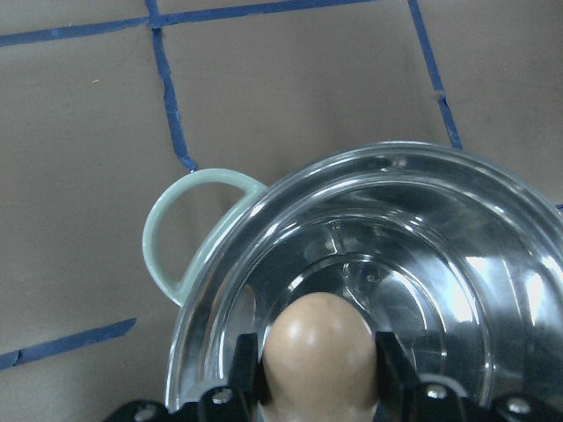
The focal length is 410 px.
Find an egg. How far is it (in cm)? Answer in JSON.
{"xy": [319, 358], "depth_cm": 13.3}
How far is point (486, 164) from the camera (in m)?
0.217
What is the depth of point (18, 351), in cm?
28.0
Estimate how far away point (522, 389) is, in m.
0.247
